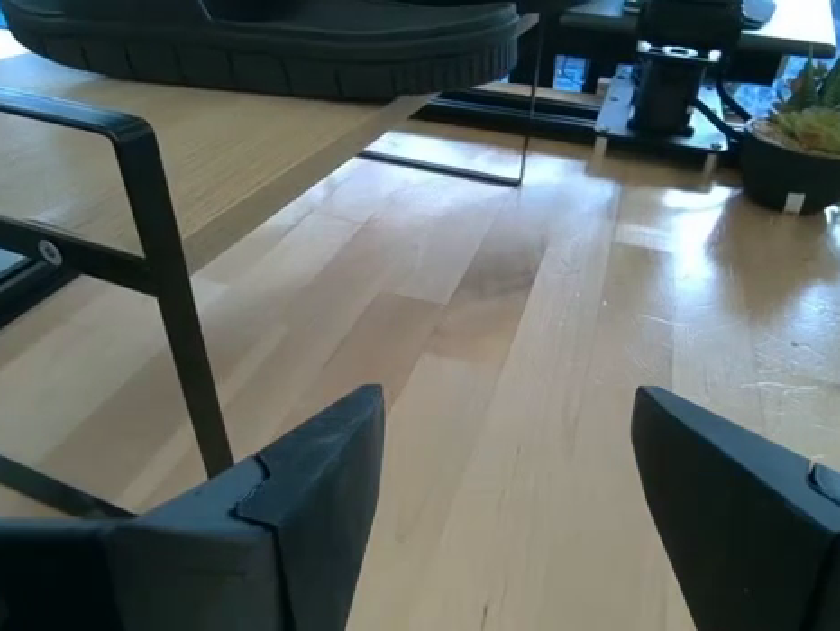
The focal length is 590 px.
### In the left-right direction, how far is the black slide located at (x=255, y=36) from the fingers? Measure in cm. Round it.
left: 9 centimeters

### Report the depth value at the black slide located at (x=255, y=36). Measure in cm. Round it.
25 centimeters

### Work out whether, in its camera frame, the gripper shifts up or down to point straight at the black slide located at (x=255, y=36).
up

